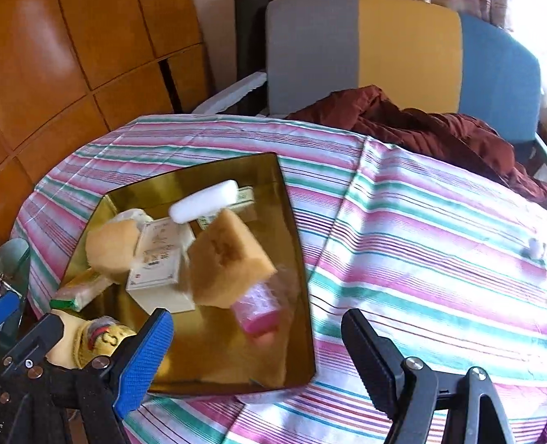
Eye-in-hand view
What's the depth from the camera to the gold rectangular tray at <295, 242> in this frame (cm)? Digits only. 23.3
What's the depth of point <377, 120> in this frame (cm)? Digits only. 52.7
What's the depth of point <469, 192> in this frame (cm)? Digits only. 31.7
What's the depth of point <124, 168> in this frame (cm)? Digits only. 49.0
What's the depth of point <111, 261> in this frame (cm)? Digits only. 20.7
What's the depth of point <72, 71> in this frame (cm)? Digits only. 58.4
